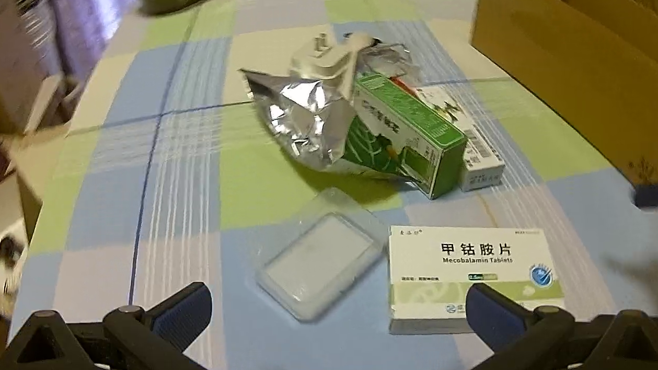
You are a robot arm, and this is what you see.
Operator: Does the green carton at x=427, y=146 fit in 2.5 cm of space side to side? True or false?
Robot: false
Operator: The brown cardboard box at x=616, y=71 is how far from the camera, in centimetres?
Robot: 30.8 cm
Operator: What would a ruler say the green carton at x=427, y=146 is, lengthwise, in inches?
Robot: 4.8 in
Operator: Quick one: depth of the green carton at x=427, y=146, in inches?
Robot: 11.6 in
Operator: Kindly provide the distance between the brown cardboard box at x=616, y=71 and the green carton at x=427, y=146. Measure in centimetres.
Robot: 22.9 cm
